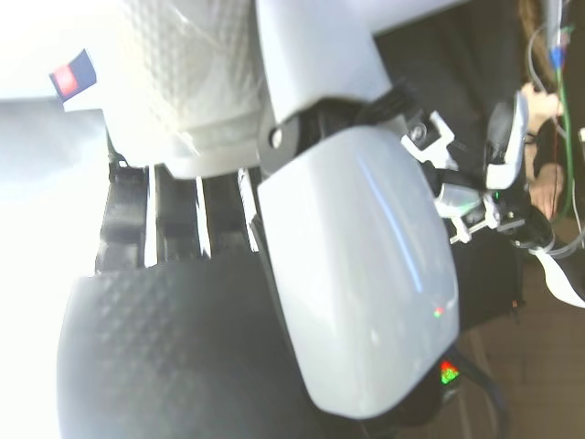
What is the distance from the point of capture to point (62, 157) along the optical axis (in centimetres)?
46.8

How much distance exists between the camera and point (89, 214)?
0.471 m

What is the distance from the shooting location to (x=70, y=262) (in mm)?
437

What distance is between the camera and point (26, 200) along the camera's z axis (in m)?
0.418

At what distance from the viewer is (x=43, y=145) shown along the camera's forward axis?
45.5 centimetres

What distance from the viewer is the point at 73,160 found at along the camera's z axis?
477mm

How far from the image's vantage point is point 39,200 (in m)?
0.430

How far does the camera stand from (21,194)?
416mm

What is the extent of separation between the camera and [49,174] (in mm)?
449
